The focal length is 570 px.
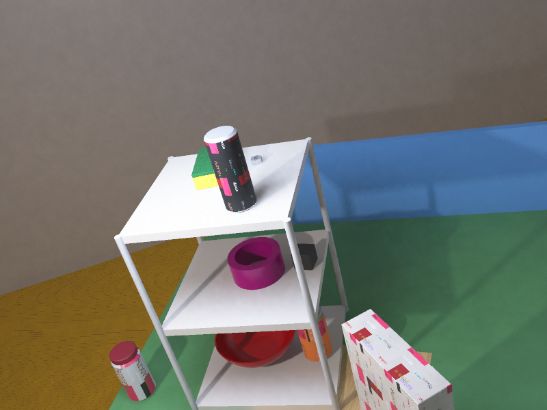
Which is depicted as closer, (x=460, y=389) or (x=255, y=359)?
(x=460, y=389)

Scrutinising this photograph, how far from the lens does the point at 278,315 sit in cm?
101.9

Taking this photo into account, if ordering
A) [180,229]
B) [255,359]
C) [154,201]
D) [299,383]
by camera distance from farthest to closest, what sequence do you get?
[255,359]
[299,383]
[154,201]
[180,229]

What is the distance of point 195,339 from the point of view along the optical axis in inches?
53.52

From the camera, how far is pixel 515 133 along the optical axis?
1.379m

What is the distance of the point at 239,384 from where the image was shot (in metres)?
1.190

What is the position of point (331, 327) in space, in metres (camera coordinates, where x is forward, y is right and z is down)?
(1.268, 0.127, 0.271)

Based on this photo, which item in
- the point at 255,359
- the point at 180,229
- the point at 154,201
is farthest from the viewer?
the point at 255,359

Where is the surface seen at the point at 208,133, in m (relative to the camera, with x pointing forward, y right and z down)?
(0.884, -0.099, -0.110)

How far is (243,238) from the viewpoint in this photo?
4.121 ft

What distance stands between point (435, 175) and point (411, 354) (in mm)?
784

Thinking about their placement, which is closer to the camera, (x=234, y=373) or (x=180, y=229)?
(x=180, y=229)

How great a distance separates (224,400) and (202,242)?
33.7 cm

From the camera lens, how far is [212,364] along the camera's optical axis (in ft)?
4.121

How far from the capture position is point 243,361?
1.234 meters

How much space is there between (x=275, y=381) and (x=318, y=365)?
0.308ft

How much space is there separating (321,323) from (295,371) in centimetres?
12.4

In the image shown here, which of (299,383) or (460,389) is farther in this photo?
(299,383)

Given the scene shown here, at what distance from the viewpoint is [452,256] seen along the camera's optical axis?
140.0 cm

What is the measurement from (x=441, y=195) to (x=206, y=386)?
777 millimetres

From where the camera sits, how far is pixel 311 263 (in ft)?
3.609

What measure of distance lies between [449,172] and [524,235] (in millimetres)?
236

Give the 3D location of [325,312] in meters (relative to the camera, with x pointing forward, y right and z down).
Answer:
(1.312, 0.120, 0.246)
